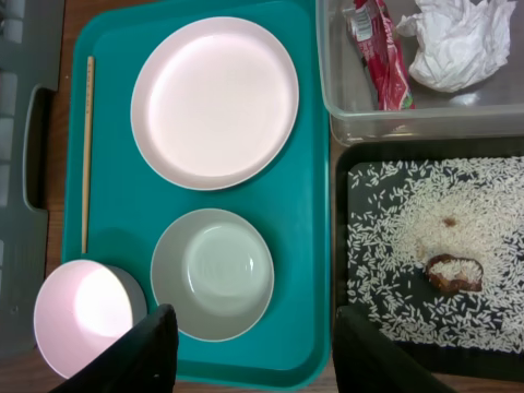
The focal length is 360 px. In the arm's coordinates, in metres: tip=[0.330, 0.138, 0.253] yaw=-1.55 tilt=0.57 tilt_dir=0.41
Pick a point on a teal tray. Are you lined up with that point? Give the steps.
Teal tray: pixel (313, 218)
Spot straight below the gripper: (318, 256)
Gap right in the picture ≈ -0.003 m
Gap up in the picture ≈ 0.037 m
Picture right, in the arm's axes = (cos(yaw), sin(yaw)) = (cos(-1.55), sin(-1.55)) = (0.021, -1.000)
Picture up, in the arm's axes = (-sin(yaw), cos(yaw)) = (1.000, 0.021)
Move = gap right × picture right + gap up × picture up = -0.003 × (0.021, -1.000) + 0.037 × (1.000, 0.021) = (0.037, 0.004) m
Goal = tip + move = (0.330, 0.138) + (0.037, 0.004) = (0.367, 0.142) m
Distance to move = √(0.037² + 0.004²) = 0.037 m
Lined up (within 0.02 m)? 0.037 ≥ 0.02, so no
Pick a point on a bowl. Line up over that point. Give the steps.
Bowl: pixel (211, 272)
Spot straight below the gripper: (318, 256)
Gap right in the picture ≈ -0.109 m
Gap up in the picture ≈ -0.019 m
Picture right, in the arm's axes = (cos(yaw), sin(yaw)) = (cos(-1.55), sin(-1.55)) = (0.021, -1.000)
Picture up, in the arm's axes = (-sin(yaw), cos(yaw)) = (1.000, 0.021)
Move = gap right × picture right + gap up × picture up = -0.109 × (0.021, -1.000) + (-0.019) × (1.000, 0.021) = (-0.021, 0.109) m
Goal = tip + move = (0.330, 0.138) + (-0.021, 0.109) = (0.309, 0.247) m
Distance to move = √((-0.021)² + 0.109²) = 0.111 m
Already lined up (within 0.02 m)? 0.111 ≥ 0.02, so no
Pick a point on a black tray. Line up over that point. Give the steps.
Black tray: pixel (341, 218)
Spot straight below the gripper: (318, 256)
Gap right in the picture ≈ 0.023 m
Gap up in the picture ≈ 0.037 m
Picture right, in the arm's axes = (cos(yaw), sin(yaw)) = (cos(-1.55), sin(-1.55)) = (0.021, -1.000)
Picture up, in the arm's axes = (-sin(yaw), cos(yaw)) = (1.000, 0.021)
Move = gap right × picture right + gap up × picture up = 0.023 × (0.021, -1.000) + 0.037 × (1.000, 0.021) = (0.037, -0.022) m
Goal = tip + move = (0.330, 0.138) + (0.037, -0.022) = (0.367, 0.116) m
Distance to move = √(0.037² + (-0.022)²) = 0.043 m
Already lined up (within 0.02 m)? 0.043 ≥ 0.02, so no
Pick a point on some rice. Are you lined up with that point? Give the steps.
Rice: pixel (498, 207)
Spot straight below the gripper: (318, 256)
Gap right in the picture ≈ 0.157 m
Gap up in the picture ≈ 0.045 m
Picture right, in the arm's axes = (cos(yaw), sin(yaw)) = (cos(-1.55), sin(-1.55)) = (0.021, -1.000)
Picture up, in the arm's axes = (-sin(yaw), cos(yaw)) = (1.000, 0.021)
Move = gap right × picture right + gap up × picture up = 0.157 × (0.021, -1.000) + 0.045 × (1.000, 0.021) = (0.048, -0.156) m
Goal = tip + move = (0.330, 0.138) + (0.048, -0.156) = (0.378, -0.018) m
Distance to move = √(0.048² + (-0.156)²) = 0.163 m
Lined up (within 0.02 m)? 0.163 ≥ 0.02, so no
